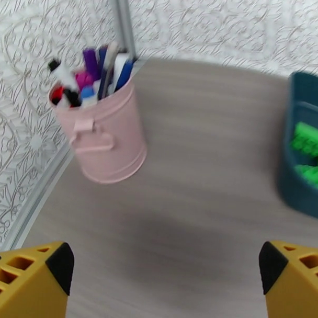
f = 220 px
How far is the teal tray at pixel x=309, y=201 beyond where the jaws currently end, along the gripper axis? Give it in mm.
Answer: Around 77 mm to go.
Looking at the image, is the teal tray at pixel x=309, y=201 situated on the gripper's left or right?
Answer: Going by the photo, right.
